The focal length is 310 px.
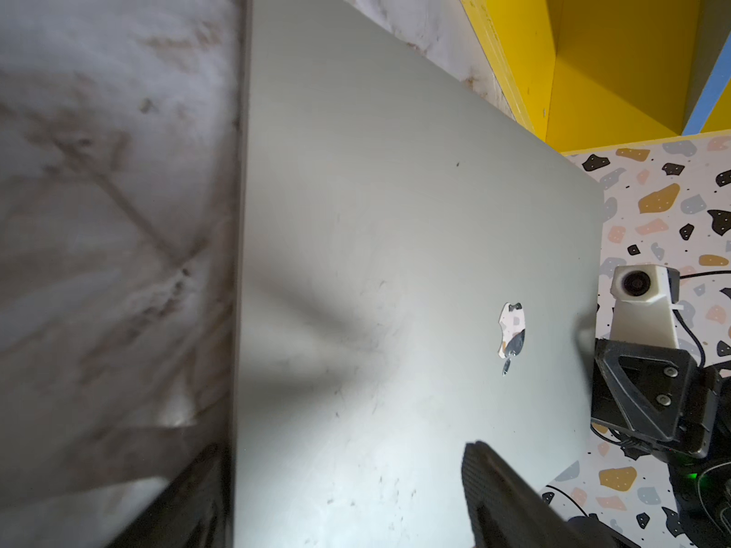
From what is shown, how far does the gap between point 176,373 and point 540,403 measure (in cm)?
23.2

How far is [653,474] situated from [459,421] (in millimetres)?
675

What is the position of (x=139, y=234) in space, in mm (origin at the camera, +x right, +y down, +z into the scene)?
(-54, -9, 71)

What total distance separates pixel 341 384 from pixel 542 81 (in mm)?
396

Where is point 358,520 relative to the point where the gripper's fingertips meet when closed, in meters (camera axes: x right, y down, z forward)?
(0.002, 0.033, 0.019)

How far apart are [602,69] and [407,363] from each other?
422 millimetres

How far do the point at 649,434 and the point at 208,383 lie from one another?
0.975 ft

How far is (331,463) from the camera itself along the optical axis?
0.343 ft

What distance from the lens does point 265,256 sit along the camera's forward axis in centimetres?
8.7

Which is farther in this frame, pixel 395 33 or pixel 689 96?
pixel 689 96

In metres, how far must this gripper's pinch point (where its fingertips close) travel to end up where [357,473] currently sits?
0.024

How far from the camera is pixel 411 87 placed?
0.128m

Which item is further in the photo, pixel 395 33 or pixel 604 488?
pixel 604 488

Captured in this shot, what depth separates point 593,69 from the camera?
0.371 meters

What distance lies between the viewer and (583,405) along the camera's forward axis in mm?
281

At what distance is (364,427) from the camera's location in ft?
0.374

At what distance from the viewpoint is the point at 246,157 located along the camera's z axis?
84mm

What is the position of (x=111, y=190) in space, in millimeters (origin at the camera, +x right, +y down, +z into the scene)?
(-56, -17, 66)

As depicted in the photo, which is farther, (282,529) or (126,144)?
(282,529)

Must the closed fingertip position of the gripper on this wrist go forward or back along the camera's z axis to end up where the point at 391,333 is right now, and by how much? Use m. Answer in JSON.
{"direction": "forward", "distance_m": 0.029}

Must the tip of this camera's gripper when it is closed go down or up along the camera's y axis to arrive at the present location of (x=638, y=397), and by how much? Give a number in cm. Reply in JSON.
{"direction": "down", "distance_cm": 2.8}

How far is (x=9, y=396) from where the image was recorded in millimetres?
55

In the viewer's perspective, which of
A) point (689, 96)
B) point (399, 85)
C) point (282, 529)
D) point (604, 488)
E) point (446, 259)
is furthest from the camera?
point (604, 488)

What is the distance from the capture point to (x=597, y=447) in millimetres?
607

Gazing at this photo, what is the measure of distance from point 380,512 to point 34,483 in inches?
4.24

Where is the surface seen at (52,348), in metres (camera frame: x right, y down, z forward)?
(-0.065, 0.014, 0.060)

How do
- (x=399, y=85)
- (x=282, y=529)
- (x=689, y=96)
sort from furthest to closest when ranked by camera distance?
(x=689, y=96), (x=399, y=85), (x=282, y=529)
